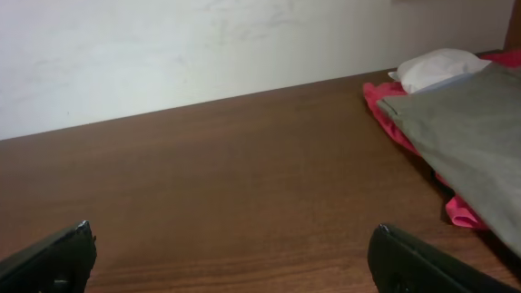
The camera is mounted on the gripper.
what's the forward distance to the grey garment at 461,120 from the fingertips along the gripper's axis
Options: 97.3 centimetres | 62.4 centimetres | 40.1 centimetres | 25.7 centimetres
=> 25.7 centimetres
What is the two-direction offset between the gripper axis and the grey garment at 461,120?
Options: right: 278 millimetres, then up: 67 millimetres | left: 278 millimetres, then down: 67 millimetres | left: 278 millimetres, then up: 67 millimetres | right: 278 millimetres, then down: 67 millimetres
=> right: 278 millimetres, then down: 67 millimetres
